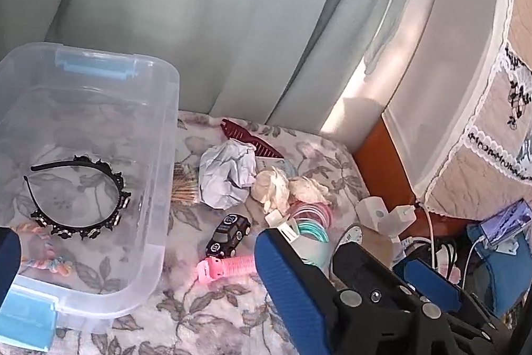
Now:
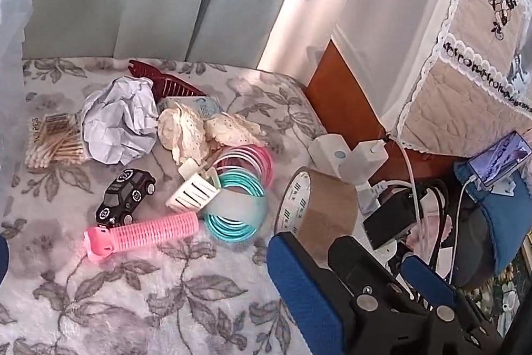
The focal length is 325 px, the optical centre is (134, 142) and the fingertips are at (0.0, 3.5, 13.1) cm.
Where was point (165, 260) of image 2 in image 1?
[254, 285]
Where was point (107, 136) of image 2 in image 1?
[221, 188]
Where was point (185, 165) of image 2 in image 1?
[272, 215]
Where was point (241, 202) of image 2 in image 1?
[312, 246]
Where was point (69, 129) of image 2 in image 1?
[183, 176]
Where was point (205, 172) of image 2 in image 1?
[288, 221]
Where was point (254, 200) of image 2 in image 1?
[321, 245]
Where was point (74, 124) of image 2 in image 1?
[187, 172]
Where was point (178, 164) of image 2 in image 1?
[266, 213]
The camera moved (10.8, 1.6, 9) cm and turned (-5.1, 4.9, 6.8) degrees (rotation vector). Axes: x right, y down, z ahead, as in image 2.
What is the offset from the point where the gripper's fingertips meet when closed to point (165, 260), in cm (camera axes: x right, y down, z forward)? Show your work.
Match in image 1: (254, 285)
Lens distortion: too large to triangulate
Depth by eye ~ 29.4 cm
Right of the camera ~ 2.9 cm
Down from the camera ~ 11.3 cm
Offset = (right, down, depth) - fingertips = (2.9, 11.3, 29.4) - (0.0, 3.5, 13.1) = (2.9, 7.8, 16.3) cm
Between the fingers? no
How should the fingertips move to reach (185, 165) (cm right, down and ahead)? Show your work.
Match in image 1: (272, 215)
Lens distortion: too large to triangulate
Depth by eye ~ 34.7 cm
Right of the camera ~ 5.5 cm
Down from the camera ~ 2.6 cm
Offset = (right, down, depth) - fingertips = (5.5, 2.6, 34.7) - (0.0, 3.5, 13.1) = (5.5, -0.9, 21.6) cm
Between the fingers? no
